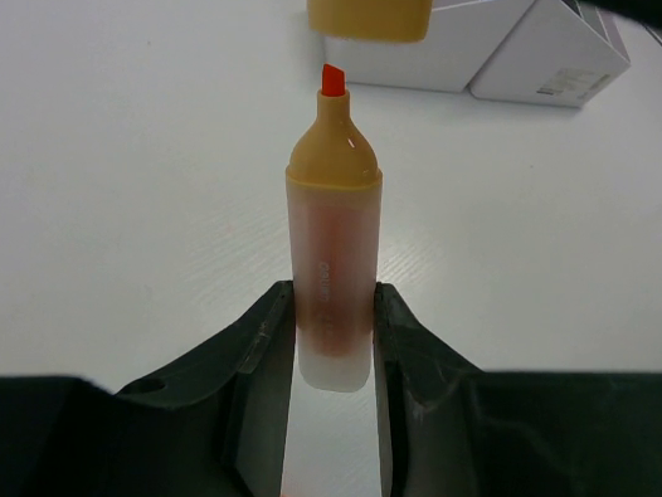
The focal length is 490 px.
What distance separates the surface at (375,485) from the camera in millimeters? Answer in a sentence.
I'd estimate 334 mm.
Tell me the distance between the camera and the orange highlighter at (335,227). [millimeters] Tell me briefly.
Somewhere near 118 mm.
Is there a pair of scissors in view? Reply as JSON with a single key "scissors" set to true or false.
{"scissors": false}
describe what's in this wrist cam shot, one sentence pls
Two dark gripper fingers hold an uncapped highlighter with a red-orange tip upright over a white surface, with a yellowish-tan piece just above the tip and white boxes behind.
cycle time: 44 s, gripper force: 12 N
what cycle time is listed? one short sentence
The listed cycle time is 44 s.
